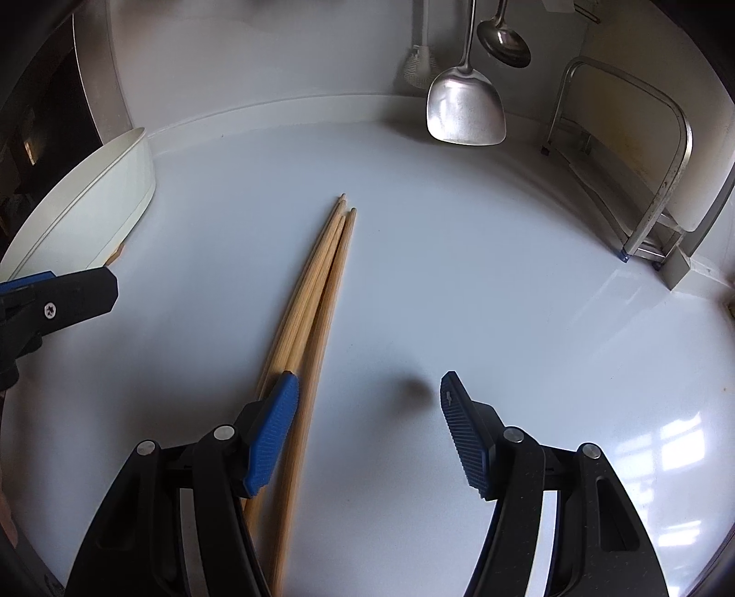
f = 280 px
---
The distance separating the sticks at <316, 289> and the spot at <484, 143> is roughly 0.258 m.
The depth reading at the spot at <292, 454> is 0.107 m.
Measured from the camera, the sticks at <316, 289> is 0.154 m away.
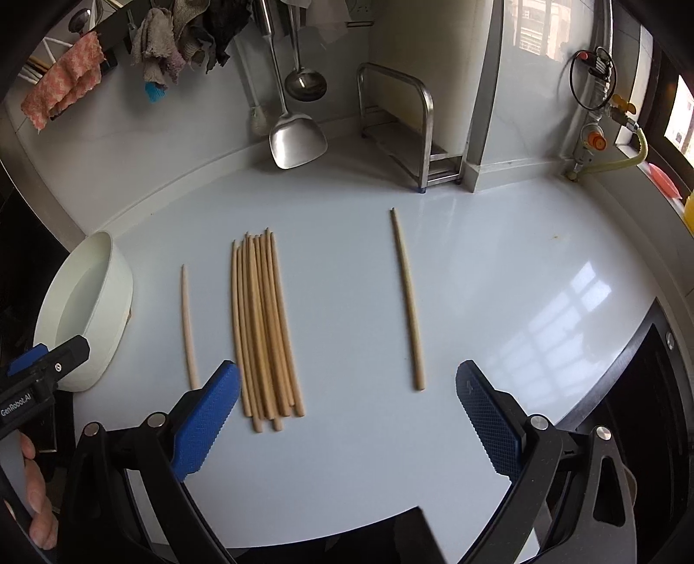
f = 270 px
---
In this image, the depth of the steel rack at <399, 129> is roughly 0.433 m.
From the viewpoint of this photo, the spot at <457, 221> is 0.330 m away.
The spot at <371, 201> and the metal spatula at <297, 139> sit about 0.172 m from each other.
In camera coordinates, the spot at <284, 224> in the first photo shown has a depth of 0.191 m.
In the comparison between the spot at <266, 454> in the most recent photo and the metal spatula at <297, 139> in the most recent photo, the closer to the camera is the spot at <266, 454> in the most recent photo.
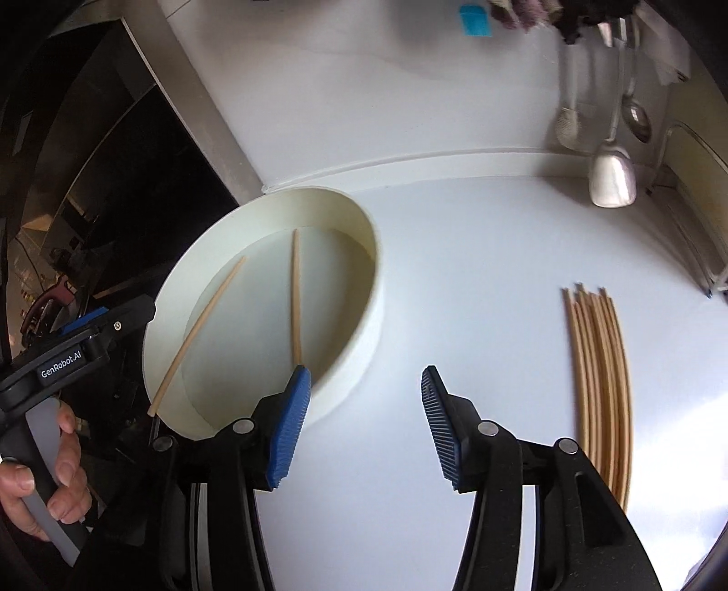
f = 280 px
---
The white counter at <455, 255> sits 0.289 m from the camera.
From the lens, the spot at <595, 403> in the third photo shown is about 0.168 m away.
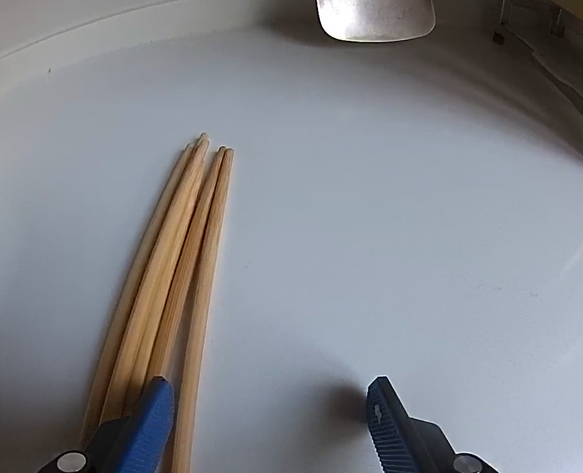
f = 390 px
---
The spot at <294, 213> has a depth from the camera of 0.173 m.
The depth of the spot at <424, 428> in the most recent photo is 0.083 m.
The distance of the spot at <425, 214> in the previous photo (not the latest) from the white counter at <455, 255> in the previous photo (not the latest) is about 0.077 m.
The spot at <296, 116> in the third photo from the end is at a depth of 0.365 m.
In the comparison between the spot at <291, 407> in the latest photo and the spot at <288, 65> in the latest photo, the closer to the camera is the spot at <291, 407> in the latest photo.
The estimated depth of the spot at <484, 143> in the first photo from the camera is 0.258 m.
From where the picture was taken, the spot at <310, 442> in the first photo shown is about 0.113 m away.
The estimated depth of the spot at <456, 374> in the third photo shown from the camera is 0.224 m.
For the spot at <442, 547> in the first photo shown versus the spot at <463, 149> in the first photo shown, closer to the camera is the spot at <442, 547> in the first photo shown.
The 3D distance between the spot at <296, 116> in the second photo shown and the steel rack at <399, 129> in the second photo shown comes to 0.196 m.
